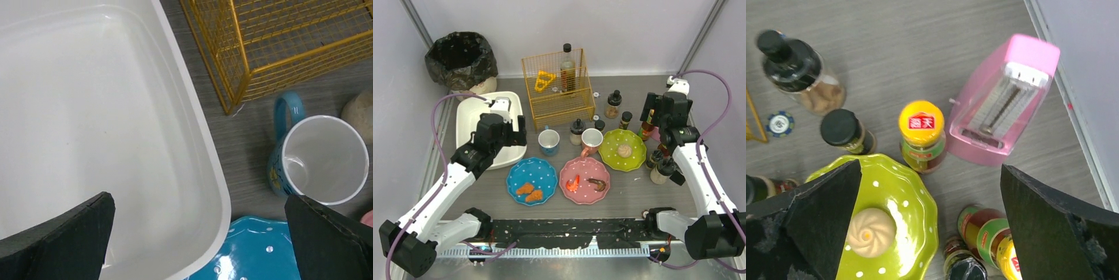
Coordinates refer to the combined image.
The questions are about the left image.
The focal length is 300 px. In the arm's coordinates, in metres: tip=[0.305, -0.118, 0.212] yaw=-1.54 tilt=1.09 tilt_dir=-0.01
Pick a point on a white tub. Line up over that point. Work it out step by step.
White tub: at (58, 122)
Going straight down, the gripper lands at: (193, 217)
Gap right in the picture ~ -0.162 m
Gap up in the picture ~ 0.110 m
Picture right, in the arm's axes = (cos(yaw), sin(yaw)) = (cos(-1.54), sin(-1.54)) = (0.031, -1.000)
Picture up, in the arm's axes = (-sin(yaw), cos(yaw)) = (1.000, 0.031)
Move = gap right * picture right + gap up * picture up = -0.162 * (0.031, -1.000) + 0.110 * (1.000, 0.031) = (0.105, 0.165) m
New position = tip + move = (0.305, -0.118) + (0.105, 0.165) = (0.410, 0.047) m
Distance to move = sqrt(0.105**2 + 0.165**2) = 0.196 m
Lined up before the move (within 0.02 m)? 0.196 >= 0.02, so no
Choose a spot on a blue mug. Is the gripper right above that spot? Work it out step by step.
Blue mug: at (320, 160)
Going straight down, the gripper lands at: (193, 217)
Gap right in the picture ~ 0.141 m
Gap up in the picture ~ 0.061 m
Picture right, in the arm's axes = (cos(yaw), sin(yaw)) = (cos(-1.54), sin(-1.54)) = (0.031, -1.000)
Picture up, in the arm's axes = (-sin(yaw), cos(yaw)) = (1.000, 0.031)
Move = gap right * picture right + gap up * picture up = 0.141 * (0.031, -1.000) + 0.061 * (1.000, 0.031) = (0.065, -0.139) m
New position = tip + move = (0.305, -0.118) + (0.065, -0.139) = (0.370, -0.257) m
Distance to move = sqrt(0.065**2 + (-0.139)**2) = 0.153 m
Lined up (within 0.02 m)? 0.153 >= 0.02, so no
